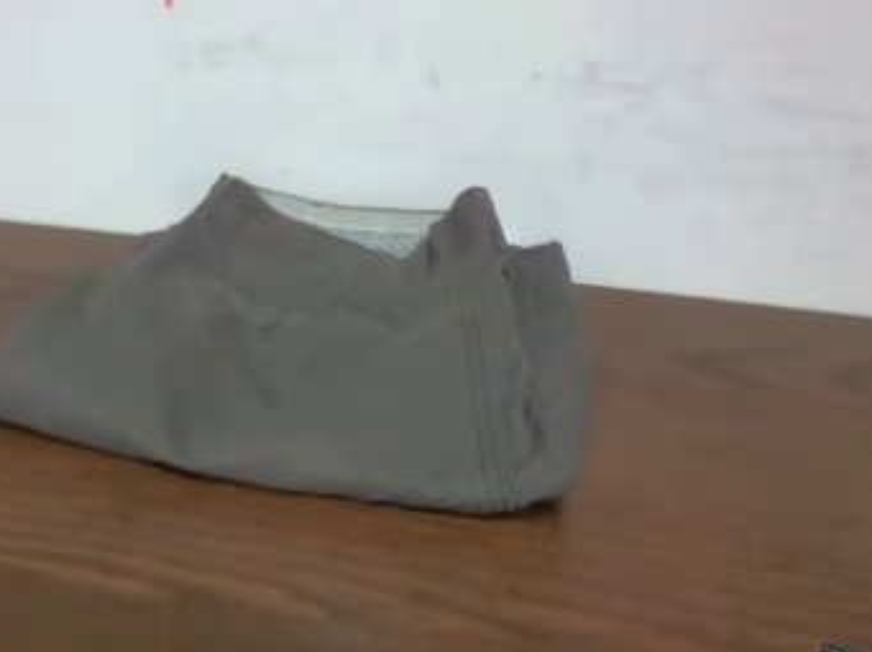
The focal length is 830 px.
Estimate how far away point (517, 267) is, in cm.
53.3
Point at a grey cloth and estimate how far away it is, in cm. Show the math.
Pixel: (282, 359)
Edge pixels: (25, 313), (591, 360)
Size in the image = sqrt((591 - 25)**2 + (360 - 313)**2) = 568 px
True size ~ 30.4 cm
Distance from the camera = focal length * true size / size in the image = 830 * 30.4 / 568 = 44.4 cm
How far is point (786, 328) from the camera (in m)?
0.573
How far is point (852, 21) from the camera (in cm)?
50.0
